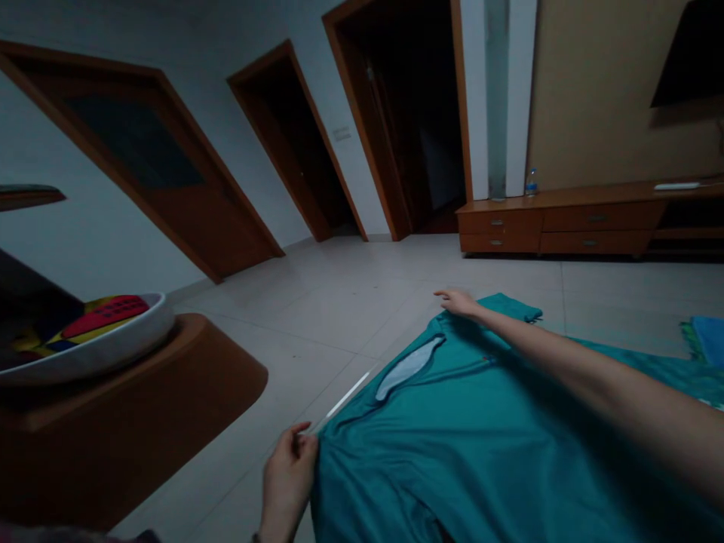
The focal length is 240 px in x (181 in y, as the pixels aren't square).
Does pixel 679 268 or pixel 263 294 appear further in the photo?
pixel 263 294

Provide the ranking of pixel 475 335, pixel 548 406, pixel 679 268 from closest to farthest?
pixel 548 406
pixel 475 335
pixel 679 268

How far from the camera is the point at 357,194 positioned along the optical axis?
8.070ft

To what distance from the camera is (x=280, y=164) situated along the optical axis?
2923mm

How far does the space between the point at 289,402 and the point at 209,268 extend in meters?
2.122

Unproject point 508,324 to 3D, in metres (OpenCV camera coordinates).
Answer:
(0.221, 0.106, 0.318)

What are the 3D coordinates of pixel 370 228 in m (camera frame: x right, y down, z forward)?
(0.113, -0.643, 2.695)

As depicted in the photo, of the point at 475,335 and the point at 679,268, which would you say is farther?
the point at 679,268

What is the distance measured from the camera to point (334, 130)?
2.178m

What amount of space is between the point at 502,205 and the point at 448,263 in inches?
26.24

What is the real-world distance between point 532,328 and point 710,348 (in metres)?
0.351

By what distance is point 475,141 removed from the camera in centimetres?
149.9

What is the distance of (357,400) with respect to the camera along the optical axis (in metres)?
0.412

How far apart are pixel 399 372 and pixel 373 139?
239.3cm

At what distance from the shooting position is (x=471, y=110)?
4.615 feet

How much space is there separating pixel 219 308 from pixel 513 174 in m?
2.576

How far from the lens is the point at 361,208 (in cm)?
256.8

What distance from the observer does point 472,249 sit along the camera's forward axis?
5.424 feet

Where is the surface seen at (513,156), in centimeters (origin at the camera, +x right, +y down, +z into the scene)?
(99.6, -100.4, 143.7)

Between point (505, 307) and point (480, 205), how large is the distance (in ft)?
5.260

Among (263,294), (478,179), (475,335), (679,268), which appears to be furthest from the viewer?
(263,294)

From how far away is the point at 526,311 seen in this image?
488 mm
